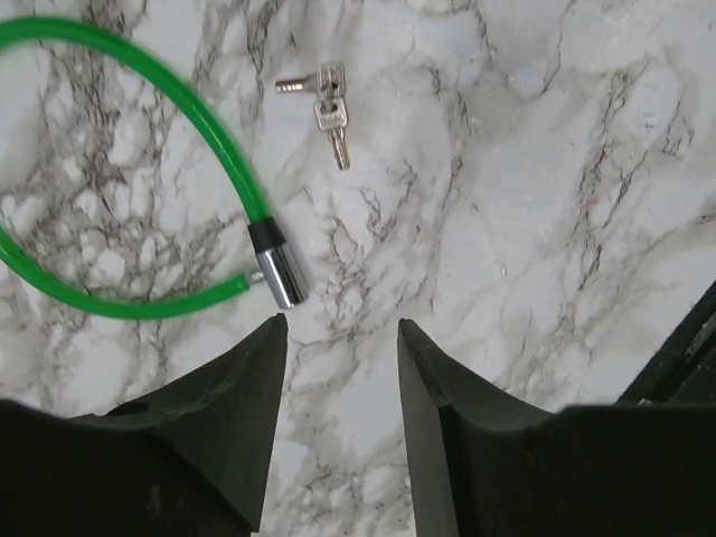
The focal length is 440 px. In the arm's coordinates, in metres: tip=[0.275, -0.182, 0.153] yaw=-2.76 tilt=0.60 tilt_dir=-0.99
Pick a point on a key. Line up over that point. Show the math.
Key: pixel (331, 114)
Spot straight below the gripper: (380, 242)
Gap right in the picture ≈ -0.028 m
Gap up in the picture ≈ 0.077 m
Picture right, in the arm's axes = (cos(yaw), sin(yaw)) = (cos(-2.76), sin(-2.76)) = (-0.928, -0.372)
Picture up, in the arm's axes = (-sin(yaw), cos(yaw)) = (0.372, -0.928)
Move = gap right × picture right + gap up × picture up = -0.028 × (-0.928, -0.372) + 0.077 × (0.372, -0.928) = (0.055, -0.061) m
Goal = tip + move = (0.275, -0.182) + (0.055, -0.061) = (0.330, -0.243) m
Distance to move = √(0.055² + (-0.061)²) = 0.082 m
Lined up before moving (within 0.02 m)? 0.082 ≥ 0.02, so no
